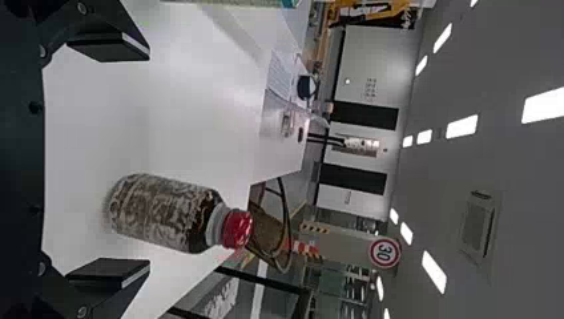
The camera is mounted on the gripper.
how far away is the bottle at (170, 213) from the camera in this shot
Use mm.
approximately 256 millimetres
The bottle at (170, 213) width in mm?
approximately 59 millimetres
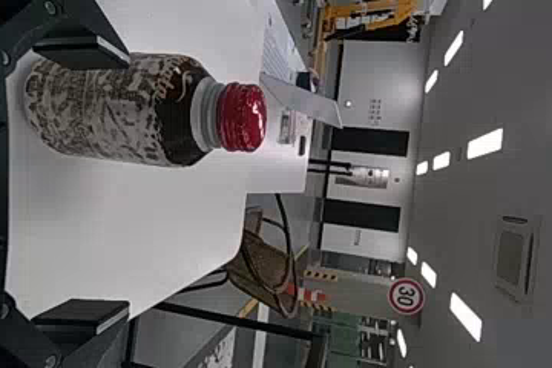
how far away is the bottle at (149, 114) from the camera in this shot
Use mm.
approximately 168 millimetres
